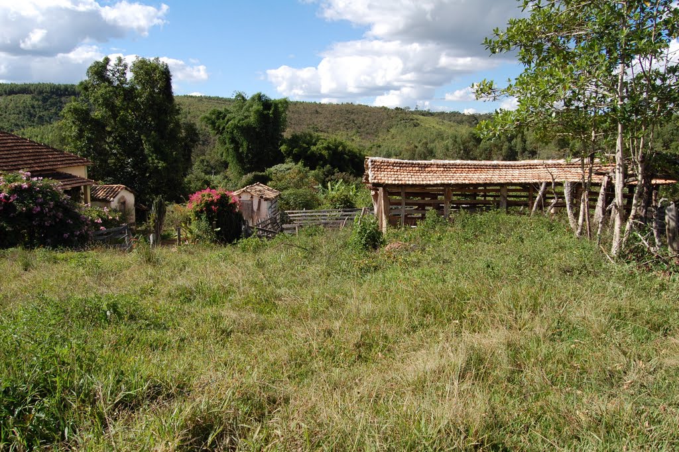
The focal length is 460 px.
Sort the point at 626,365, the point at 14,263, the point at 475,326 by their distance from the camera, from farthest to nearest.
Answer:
1. the point at 14,263
2. the point at 475,326
3. the point at 626,365

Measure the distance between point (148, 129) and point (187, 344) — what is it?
2461cm

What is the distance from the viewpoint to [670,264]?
24.1 ft

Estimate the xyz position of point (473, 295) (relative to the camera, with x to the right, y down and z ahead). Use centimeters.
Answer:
(188, 97, 637)

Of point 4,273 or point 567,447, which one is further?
point 4,273

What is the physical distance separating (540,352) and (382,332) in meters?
1.74

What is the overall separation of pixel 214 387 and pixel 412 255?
610 centimetres

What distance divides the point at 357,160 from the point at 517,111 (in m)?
36.8

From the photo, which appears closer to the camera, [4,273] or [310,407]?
[310,407]

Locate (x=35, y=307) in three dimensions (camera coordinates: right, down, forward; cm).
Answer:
(-379, 102, 568)

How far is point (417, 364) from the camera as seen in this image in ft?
14.7

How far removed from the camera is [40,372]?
3834mm

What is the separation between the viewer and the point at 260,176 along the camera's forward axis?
120 feet

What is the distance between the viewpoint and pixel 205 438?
345 cm

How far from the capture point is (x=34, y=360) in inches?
155

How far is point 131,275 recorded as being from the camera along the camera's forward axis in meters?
8.49

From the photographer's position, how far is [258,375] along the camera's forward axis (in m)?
4.37

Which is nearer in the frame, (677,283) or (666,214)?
(677,283)

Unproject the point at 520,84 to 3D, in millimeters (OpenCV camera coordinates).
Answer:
(3236, -2520, 8141)

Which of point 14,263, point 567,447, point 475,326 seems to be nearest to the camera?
point 567,447

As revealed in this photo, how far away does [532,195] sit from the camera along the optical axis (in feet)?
57.3

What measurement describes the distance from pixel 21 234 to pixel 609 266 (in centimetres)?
1454

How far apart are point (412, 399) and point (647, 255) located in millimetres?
6341
